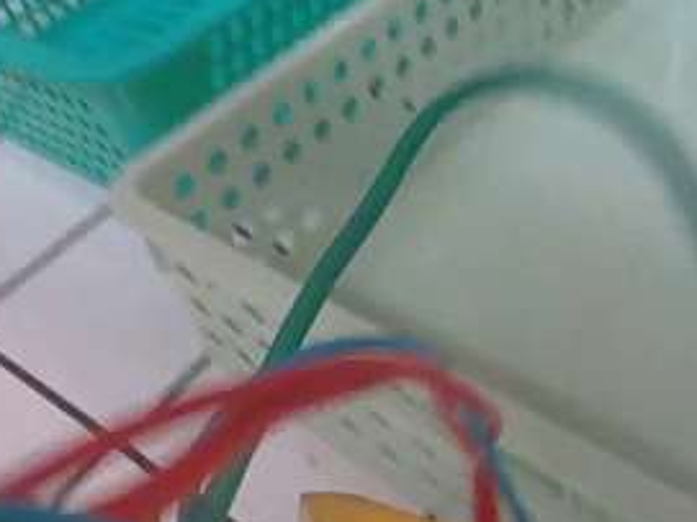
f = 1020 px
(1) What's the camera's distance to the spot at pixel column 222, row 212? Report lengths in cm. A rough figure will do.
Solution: 33 centimetres
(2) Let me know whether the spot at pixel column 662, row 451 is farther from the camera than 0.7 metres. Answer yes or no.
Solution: No
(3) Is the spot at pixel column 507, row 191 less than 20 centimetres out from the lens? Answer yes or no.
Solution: No
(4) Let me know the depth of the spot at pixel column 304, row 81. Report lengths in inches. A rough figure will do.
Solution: 13 inches
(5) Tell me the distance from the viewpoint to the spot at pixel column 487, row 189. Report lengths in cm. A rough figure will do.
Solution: 40 centimetres
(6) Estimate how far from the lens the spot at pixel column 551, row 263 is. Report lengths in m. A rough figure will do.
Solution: 0.36 metres
